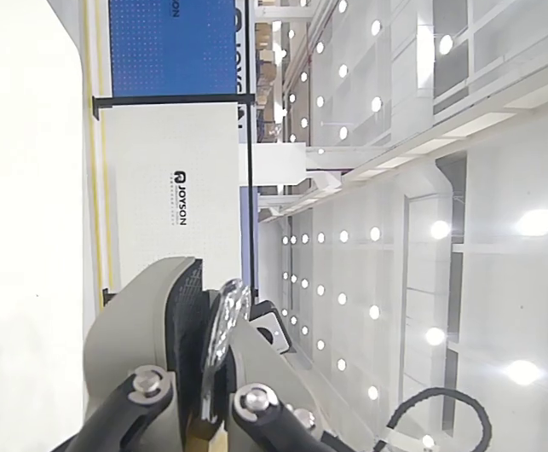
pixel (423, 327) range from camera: 9.541 meters
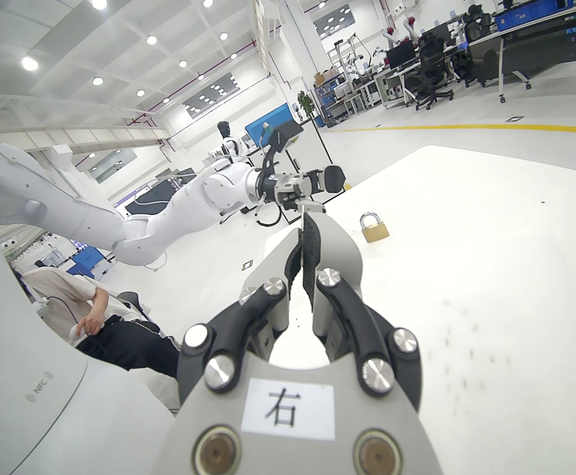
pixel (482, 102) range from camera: 2.643 meters
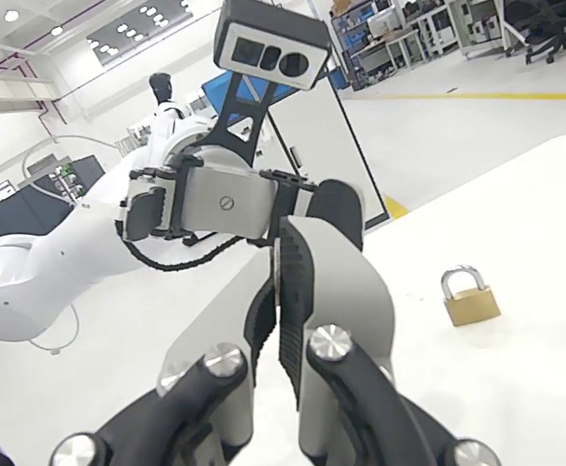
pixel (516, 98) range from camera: 3.296 meters
